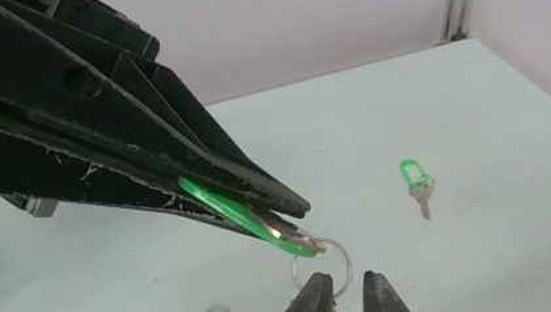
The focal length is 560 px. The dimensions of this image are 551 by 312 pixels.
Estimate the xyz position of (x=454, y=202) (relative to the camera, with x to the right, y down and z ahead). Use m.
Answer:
(0.194, 0.050, 0.590)

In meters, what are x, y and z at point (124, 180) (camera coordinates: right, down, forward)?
(-0.043, 0.008, 0.171)

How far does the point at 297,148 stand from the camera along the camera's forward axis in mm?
675

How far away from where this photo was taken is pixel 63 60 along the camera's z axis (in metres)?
0.155

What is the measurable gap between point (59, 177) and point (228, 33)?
64.1 cm

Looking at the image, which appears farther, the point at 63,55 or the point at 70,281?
the point at 70,281

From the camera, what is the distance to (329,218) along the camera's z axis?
58.4cm

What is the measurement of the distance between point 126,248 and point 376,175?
276mm

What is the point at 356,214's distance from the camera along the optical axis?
0.586 metres

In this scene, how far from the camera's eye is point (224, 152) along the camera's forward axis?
0.203 meters

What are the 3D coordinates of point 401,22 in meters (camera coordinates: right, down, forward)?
(0.195, -0.203, 0.875)

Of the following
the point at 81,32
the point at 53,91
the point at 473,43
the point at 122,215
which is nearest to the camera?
the point at 53,91

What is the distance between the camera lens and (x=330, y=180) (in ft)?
2.063

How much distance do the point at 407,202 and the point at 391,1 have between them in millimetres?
374

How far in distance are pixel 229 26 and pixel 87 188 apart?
2.088ft

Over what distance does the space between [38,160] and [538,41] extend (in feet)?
2.425

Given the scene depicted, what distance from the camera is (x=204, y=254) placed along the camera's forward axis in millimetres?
557

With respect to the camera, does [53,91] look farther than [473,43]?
No

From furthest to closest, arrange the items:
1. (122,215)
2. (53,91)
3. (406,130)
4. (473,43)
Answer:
(473,43)
(406,130)
(122,215)
(53,91)

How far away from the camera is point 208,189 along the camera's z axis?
17.8cm

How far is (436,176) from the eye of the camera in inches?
24.56

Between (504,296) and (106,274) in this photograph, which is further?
(106,274)

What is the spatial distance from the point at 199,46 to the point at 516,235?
1.531ft
